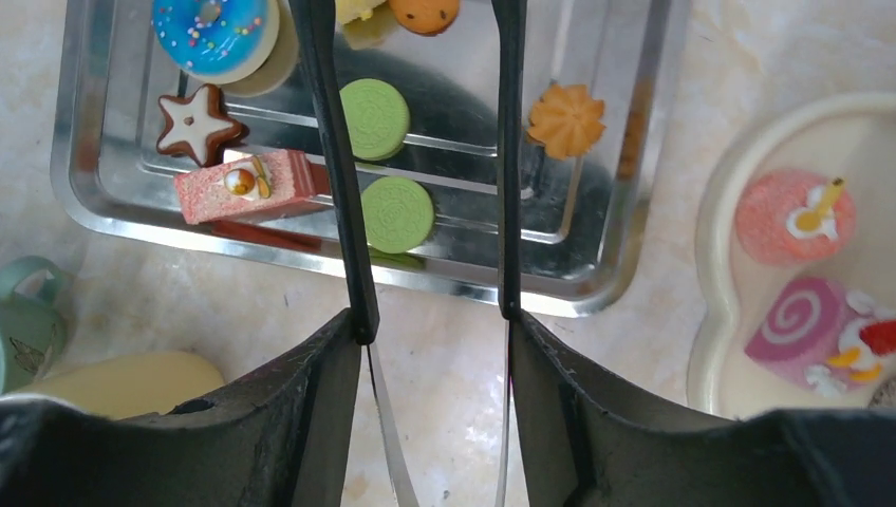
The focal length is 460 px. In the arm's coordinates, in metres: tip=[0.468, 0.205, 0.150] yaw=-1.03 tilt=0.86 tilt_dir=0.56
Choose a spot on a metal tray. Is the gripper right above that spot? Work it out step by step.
Metal tray: pixel (601, 42)
Going straight down, the gripper lands at: (444, 289)
Gap right in the picture ≈ 0.091 m
Gap up in the picture ≈ 0.144 m
Picture right, in the arm's axes = (cos(yaw), sin(yaw)) = (cos(-1.03), sin(-1.03)) = (0.515, -0.857)
Picture up, in the arm's axes = (-sin(yaw), cos(yaw)) = (0.857, 0.515)
Move = gap right * picture right + gap up * picture up = 0.091 * (0.515, -0.857) + 0.144 * (0.857, 0.515) = (0.170, -0.004) m
New position = tip + move = (0.468, 0.205) + (0.170, -0.004) = (0.638, 0.201) m
Length of the move = sqrt(0.170^2 + (-0.004)^2) = 0.170 m
Lined up (within 0.02 m)? 0.170 >= 0.02, so no
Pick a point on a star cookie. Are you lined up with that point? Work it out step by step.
Star cookie: pixel (200, 127)
Going straight down, the gripper lands at: (444, 289)
Gap right in the picture ≈ -0.142 m
Gap up in the picture ≈ 0.094 m
Picture right, in the arm's axes = (cos(yaw), sin(yaw)) = (cos(-1.03), sin(-1.03)) = (0.515, -0.857)
Picture up, in the arm's axes = (-sin(yaw), cos(yaw)) = (0.857, 0.515)
Move = gap right * picture right + gap up * picture up = -0.142 * (0.515, -0.857) + 0.094 * (0.857, 0.515) = (0.007, 0.170) m
New position = tip + move = (0.468, 0.205) + (0.007, 0.170) = (0.475, 0.375) m
Length of the move = sqrt(0.007^2 + 0.170^2) = 0.170 m
Lined up (within 0.02 m)? 0.170 >= 0.02, so no
